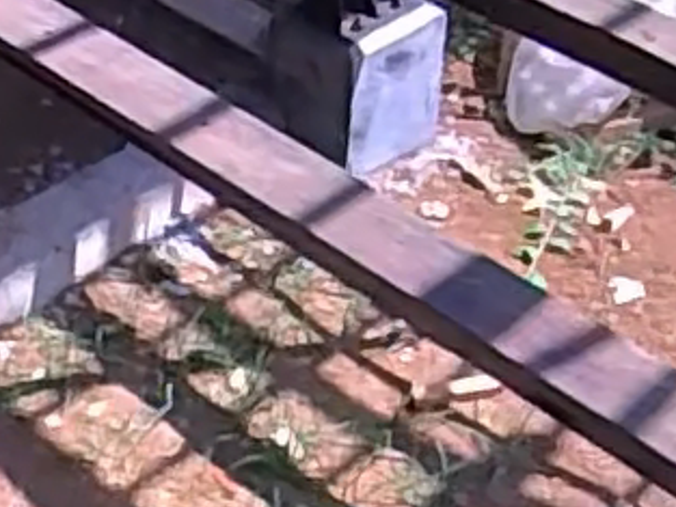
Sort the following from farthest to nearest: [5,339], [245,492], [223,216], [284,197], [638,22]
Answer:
1. [223,216]
2. [5,339]
3. [245,492]
4. [638,22]
5. [284,197]

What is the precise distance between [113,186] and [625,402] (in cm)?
177.7

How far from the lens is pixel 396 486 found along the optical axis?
2.180 metres

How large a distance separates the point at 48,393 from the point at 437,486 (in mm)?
718

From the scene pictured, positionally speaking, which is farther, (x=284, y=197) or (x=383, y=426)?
(x=383, y=426)

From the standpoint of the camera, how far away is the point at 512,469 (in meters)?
2.239

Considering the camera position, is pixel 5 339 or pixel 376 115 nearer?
pixel 5 339

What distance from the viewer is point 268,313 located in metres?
2.547

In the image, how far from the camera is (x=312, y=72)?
2881 millimetres

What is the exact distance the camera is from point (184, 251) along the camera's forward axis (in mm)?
2652

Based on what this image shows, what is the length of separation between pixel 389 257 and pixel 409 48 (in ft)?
5.466

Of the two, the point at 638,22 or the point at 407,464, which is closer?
the point at 638,22

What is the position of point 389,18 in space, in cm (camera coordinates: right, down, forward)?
(11.1, -50.2, 277.3)

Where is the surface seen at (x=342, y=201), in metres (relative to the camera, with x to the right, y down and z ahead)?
(0.005, -0.052, 1.303)

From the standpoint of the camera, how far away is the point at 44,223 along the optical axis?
2.601 meters

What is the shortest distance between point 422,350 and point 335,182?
1.285m

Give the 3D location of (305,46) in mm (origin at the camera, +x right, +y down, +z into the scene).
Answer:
(-71, -455, 2864)

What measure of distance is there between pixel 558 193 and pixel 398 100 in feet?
1.379

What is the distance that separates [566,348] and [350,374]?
132.1 centimetres

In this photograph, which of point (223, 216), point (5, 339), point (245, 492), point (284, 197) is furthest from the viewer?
point (223, 216)

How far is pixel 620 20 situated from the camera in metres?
1.607

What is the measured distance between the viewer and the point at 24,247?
2.557 metres

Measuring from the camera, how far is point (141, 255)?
262.0cm
